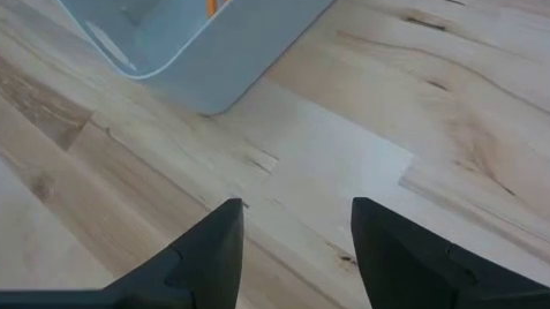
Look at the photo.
[INFO] distant one of the point at (76, 266), the point at (91, 38): the point at (76, 266)
[INFO] range the point at (156, 144) to the point at (76, 266): 4.2 inches
[INFO] the point at (1, 58) distance to camera: 14.2 inches
[INFO] the point at (243, 296) observed depth: 9.1 inches
[INFO] the point at (156, 144) observed depth: 11.0 inches
[INFO] depth to the point at (399, 254): 3.1 inches
[INFO] camera range to the point at (340, 88): 9.8 inches
[INFO] 3D dist the point at (243, 296) to the point at (340, 88): 5.7 inches
